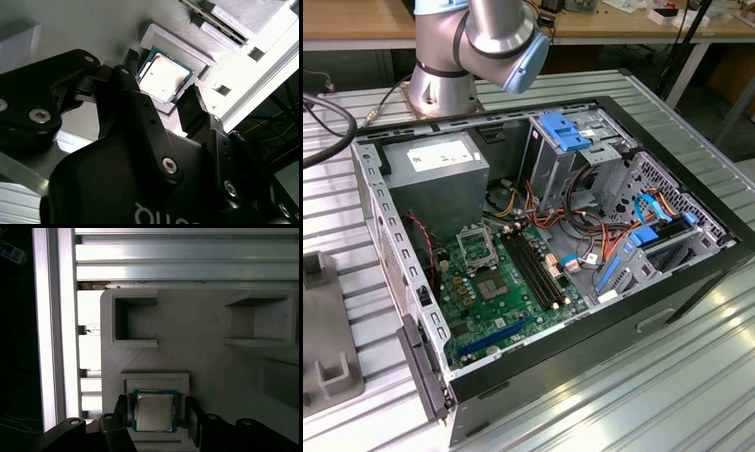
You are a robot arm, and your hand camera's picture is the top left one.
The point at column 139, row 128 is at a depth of 7.7 centimeters.
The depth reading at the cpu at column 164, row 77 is 14.2 centimeters.
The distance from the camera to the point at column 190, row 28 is 13.5 centimeters.
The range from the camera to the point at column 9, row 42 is 10.8 centimeters.
